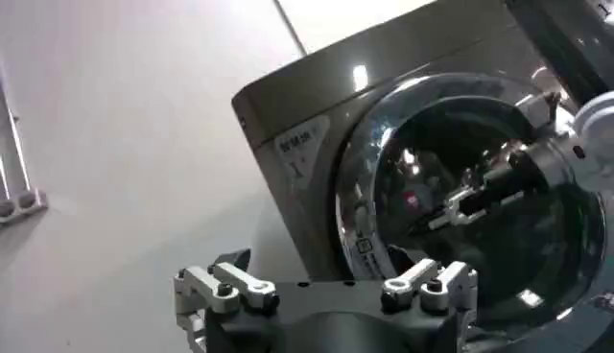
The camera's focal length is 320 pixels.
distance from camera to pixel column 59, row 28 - 135.8 cm
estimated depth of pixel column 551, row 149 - 40.3 cm
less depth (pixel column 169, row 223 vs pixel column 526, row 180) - pixel column 526, row 180
